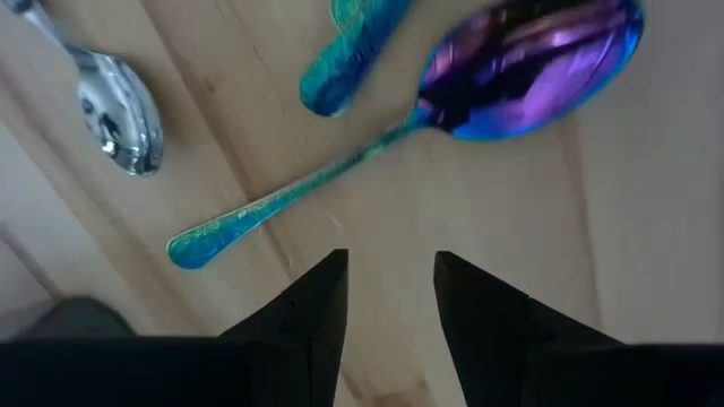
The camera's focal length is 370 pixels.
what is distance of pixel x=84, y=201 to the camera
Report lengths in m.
0.179 metres
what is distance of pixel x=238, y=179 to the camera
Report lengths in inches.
6.5 inches
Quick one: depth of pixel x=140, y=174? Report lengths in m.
0.148 metres
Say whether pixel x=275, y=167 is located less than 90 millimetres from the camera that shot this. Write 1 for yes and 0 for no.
0
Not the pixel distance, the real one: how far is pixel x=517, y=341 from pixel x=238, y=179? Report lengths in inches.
5.4 inches
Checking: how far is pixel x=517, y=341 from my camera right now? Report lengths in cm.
6.1 centimetres
